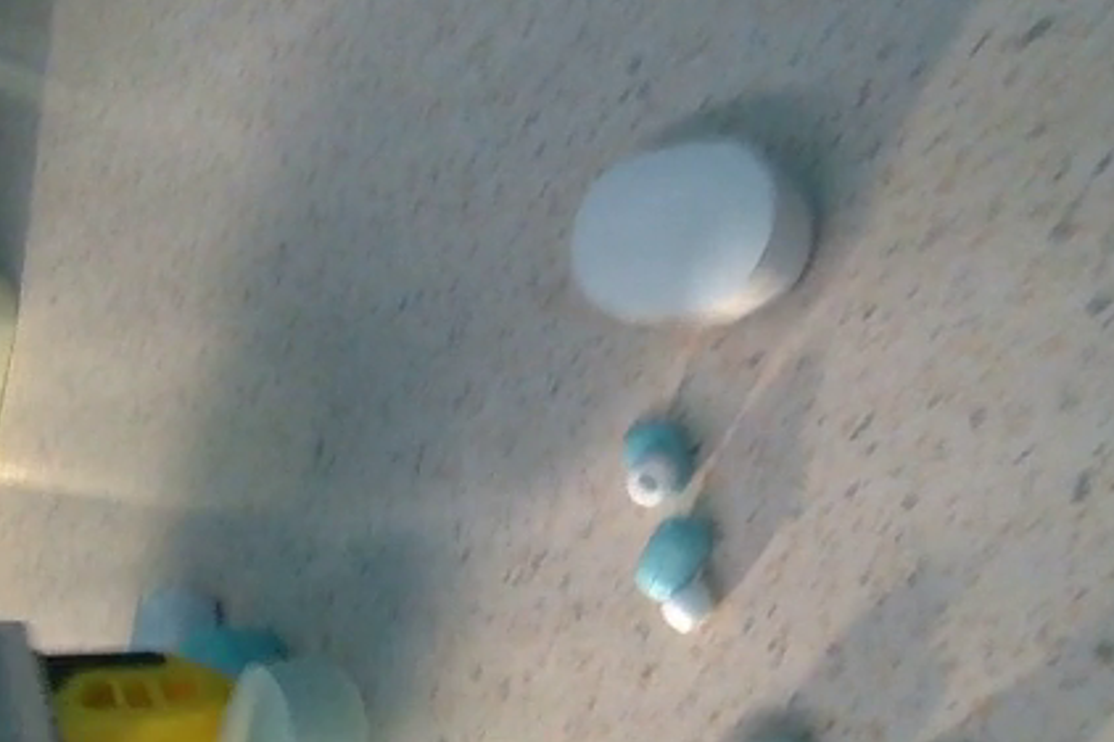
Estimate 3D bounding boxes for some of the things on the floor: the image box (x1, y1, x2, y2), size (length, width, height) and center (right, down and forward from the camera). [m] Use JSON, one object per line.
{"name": "white oval container", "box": [570, 140, 816, 325], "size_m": [0.057, 0.041, 0.027], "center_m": [0.034, -0.030, 0.257]}
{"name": "blue plastic object", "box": [623, 417, 697, 507], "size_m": [0.022, 0.013, 0.018], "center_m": [0.027, 0.023, 0.259]}

